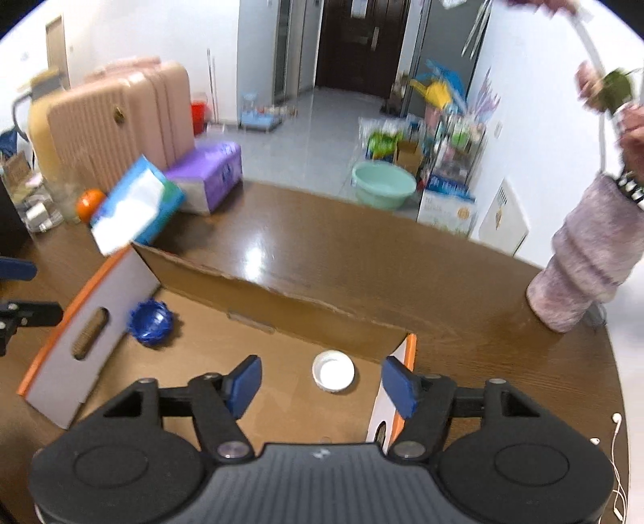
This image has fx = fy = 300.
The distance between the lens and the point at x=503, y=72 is 118.6 centimeters.
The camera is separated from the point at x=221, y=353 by 29.8 centimeters.
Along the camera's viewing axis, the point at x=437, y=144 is 171.3 centimeters out.
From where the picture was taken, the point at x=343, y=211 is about 48.1 centimeters away.
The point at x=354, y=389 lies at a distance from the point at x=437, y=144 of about 191.9 centimeters.
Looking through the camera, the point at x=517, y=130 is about 101.7 centimeters away.
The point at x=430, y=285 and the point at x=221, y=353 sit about 28.3 centimeters from each other.
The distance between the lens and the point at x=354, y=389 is 28.9 centimeters.
